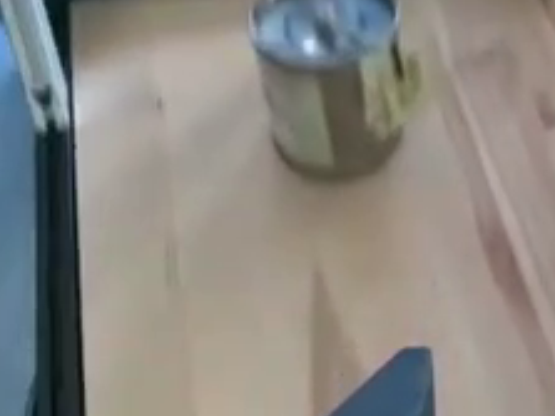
The distance from the camera to point <317, 265> is 44 cm.
Point <476, 38> lies at roughly 51 cm from the camera.
In camera coordinates, point <143, 230> has a depth of 47 cm.
The distance separating point <222, 377> and point <143, 230> is roughly 10 cm.
Point <324, 185> and point <108, 103> sit about 15 cm from each other.
The camera's distance to point <324, 185> comes out to 47 cm.
Along the camera's viewing axis, point <245, 325> is 43 cm out.
